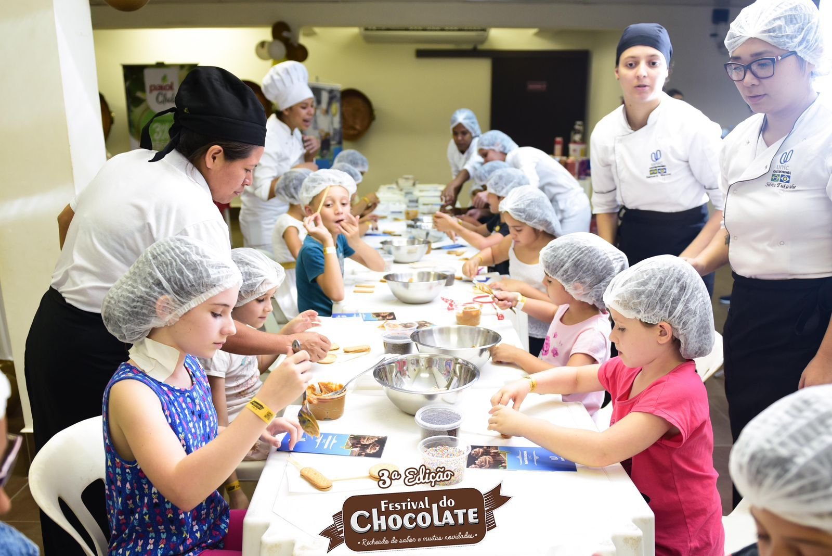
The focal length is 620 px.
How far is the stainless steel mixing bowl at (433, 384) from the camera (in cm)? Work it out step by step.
Edge pixels: (385, 393), (477, 367)
Real size ≈ 29.0 cm
Size in the image = √((477 − 385)² + (393 − 367)²) = 96 px
Depth = focal length × real size / size in the image = 620 × 29.0 / 96 = 187.3 cm
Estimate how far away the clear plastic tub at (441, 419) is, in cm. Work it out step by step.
Edge pixels: (414, 419), (462, 419)
Real size ≈ 12.1 cm
Size in the image = 462 − 414 = 48 px
Depth = focal length × real size / size in the image = 620 × 12.1 / 48 = 156.3 cm
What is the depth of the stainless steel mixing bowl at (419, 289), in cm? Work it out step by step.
Edge pixels: (384, 277), (447, 277)
Real size ≈ 28.7 cm
Size in the image = 447 − 384 = 63 px
Depth = focal length × real size / size in the image = 620 × 28.7 / 63 = 282.4 cm
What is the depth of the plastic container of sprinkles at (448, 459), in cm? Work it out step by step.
Edge pixels: (443, 435), (443, 485)
Real size ≈ 11.3 cm
Size in the image = 485 − 435 = 50 px
Depth = focal length × real size / size in the image = 620 × 11.3 / 50 = 140.1 cm
